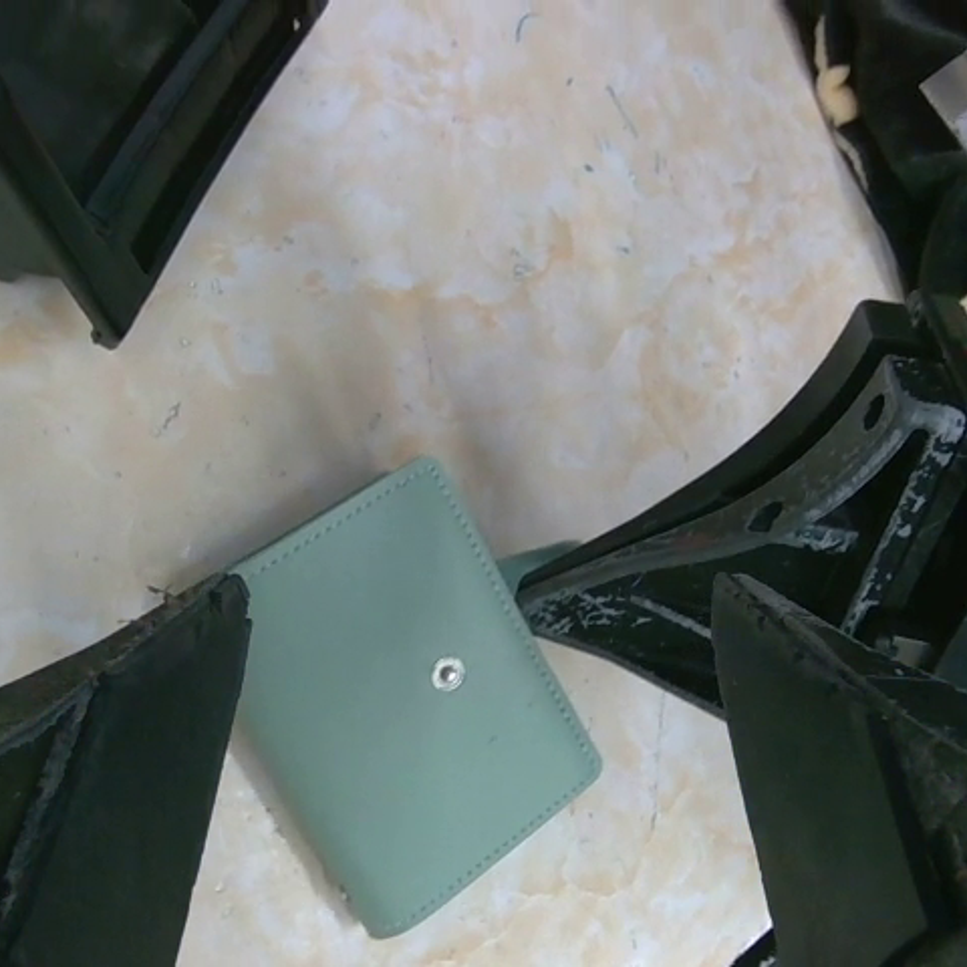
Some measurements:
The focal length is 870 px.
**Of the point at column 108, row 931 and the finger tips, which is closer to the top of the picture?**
The finger tips are closer to the top edge than the point at column 108, row 931.

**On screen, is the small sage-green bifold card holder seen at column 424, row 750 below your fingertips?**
Yes.

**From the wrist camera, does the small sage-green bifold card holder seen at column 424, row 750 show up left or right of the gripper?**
Confirmed: left.

